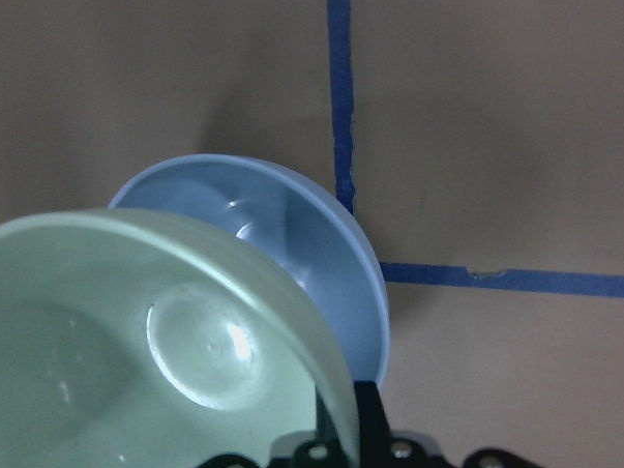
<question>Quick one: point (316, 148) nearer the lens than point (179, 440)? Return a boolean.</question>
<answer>false</answer>
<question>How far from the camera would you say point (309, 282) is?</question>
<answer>23.8 centimetres</answer>
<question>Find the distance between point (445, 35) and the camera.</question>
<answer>19.1 centimetres</answer>
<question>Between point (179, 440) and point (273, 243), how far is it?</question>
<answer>9.6 centimetres</answer>
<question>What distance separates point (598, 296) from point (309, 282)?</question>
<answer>12.7 centimetres</answer>
